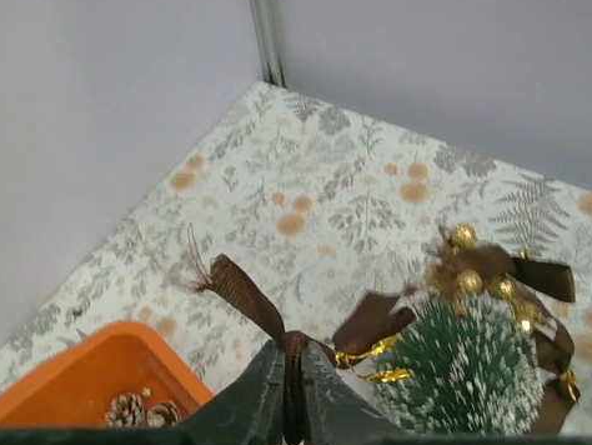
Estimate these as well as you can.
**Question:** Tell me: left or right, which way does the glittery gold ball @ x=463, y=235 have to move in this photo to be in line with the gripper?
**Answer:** Left.

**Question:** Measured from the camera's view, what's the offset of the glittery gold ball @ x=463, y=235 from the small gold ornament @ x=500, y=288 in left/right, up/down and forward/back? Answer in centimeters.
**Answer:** Left by 1.4 cm / up by 3.0 cm / forward by 1.7 cm.

